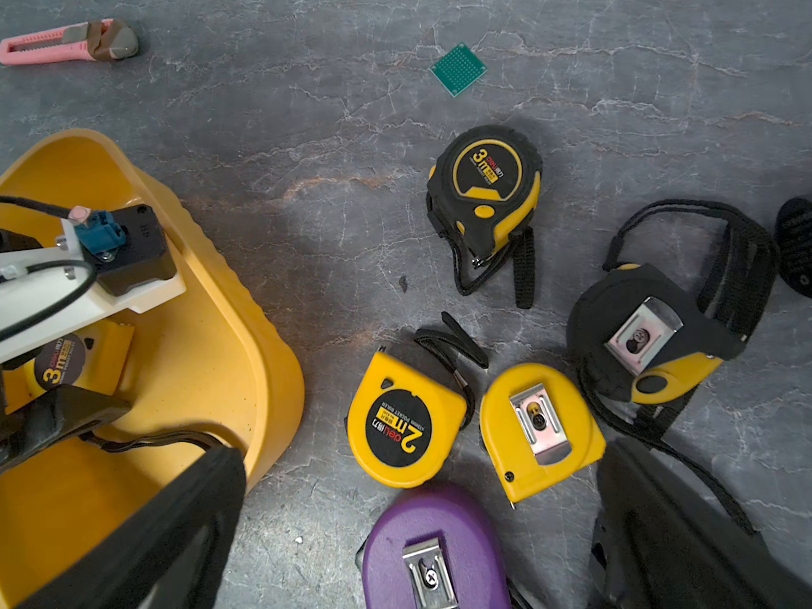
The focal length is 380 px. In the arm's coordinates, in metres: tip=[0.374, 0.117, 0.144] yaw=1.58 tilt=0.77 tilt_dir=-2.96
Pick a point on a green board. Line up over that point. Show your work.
Green board: at (457, 68)
Spot straight below the gripper: (458, 426)
Offset right in the image ≈ 0.004 m
Offset up in the image ≈ 0.221 m
Image right, in the arm's axes = (cos(yaw), sin(yaw)) = (cos(1.58), sin(1.58)) = (-0.009, 1.000)
Image up, in the arm's axes = (-sin(yaw), cos(yaw)) = (-1.000, -0.009)
Move = offset right · image right + offset up · image up = 0.004 · (-0.009, 1.000) + 0.221 · (-1.000, -0.009) = (-0.221, 0.002) m
Goal = tip + move = (0.374, 0.117) + (-0.221, 0.002) = (0.153, 0.119) m
Distance to move = √((-0.221)² + 0.002²) = 0.221 m
Lined up before moving (within 0.02 m)? 0.221 ≥ 0.02, so no
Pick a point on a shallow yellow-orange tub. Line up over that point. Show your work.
Shallow yellow-orange tub: at (214, 375)
Spot straight below the gripper: (458, 426)
Offset right in the image ≈ -0.164 m
Offset up in the image ≈ 0.024 m
Image right, in the arm's axes = (cos(yaw), sin(yaw)) = (cos(1.58), sin(1.58)) = (-0.009, 1.000)
Image up, in the arm's axes = (-sin(yaw), cos(yaw)) = (-1.000, -0.009)
Move = offset right · image right + offset up · image up = -0.164 · (-0.009, 1.000) + 0.024 · (-1.000, -0.009) = (-0.023, -0.164) m
Goal = tip + move = (0.374, 0.117) + (-0.023, -0.164) = (0.351, -0.047) m
Distance to move = √((-0.023)² + (-0.164)²) = 0.166 m
Lined up before moving (within 0.02 m)? 0.166 ≥ 0.02, so no
